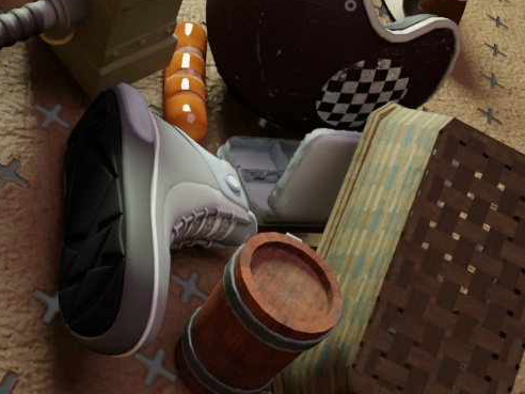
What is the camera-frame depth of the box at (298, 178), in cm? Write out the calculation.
Edge pixels: (216, 154), (360, 154)
Actual size parallel to the image plane ≈ 13.1 cm
Apparent size = 360 - 216 = 144 px
Focal length ≈ 980 px
Distance from the camera = focal length × actual size / apparent size = 980 × 13.1 / 144 = 89.2 cm
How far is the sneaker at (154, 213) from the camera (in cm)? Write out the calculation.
Edge pixels: (230, 164), (67, 330)
Actual size parallel to the image plane ≈ 16.9 cm
Apparent size = √((230 - 67)² + (330 - 164)²) = 233 px
Distance from the camera = focal length × actual size / apparent size = 980 × 16.9 / 233 = 71.1 cm
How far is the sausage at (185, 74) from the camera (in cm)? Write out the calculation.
Edge pixels: (195, 21), (195, 141)
Actual size parallel to the image plane ≈ 11.0 cm
Apparent size = 141 - 21 = 120 px
Distance from the camera = focal length × actual size / apparent size = 980 × 11.0 / 120 = 89.8 cm
